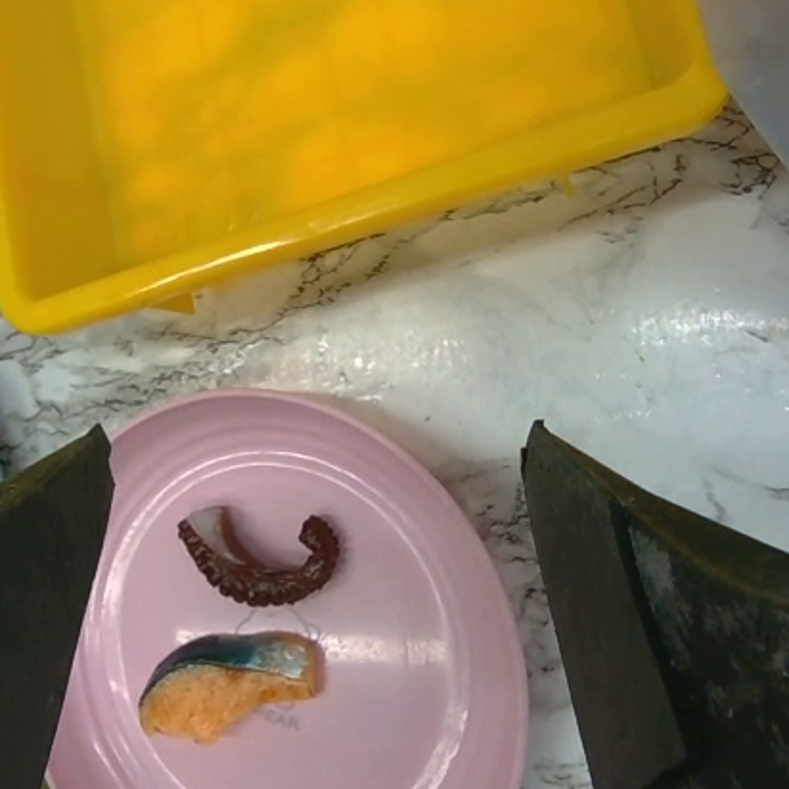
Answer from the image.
Fingertip proximity: the pink plate seen at column 414, row 722 or the yellow tray seen at column 223, row 83? Tell me briefly.
That's the pink plate.
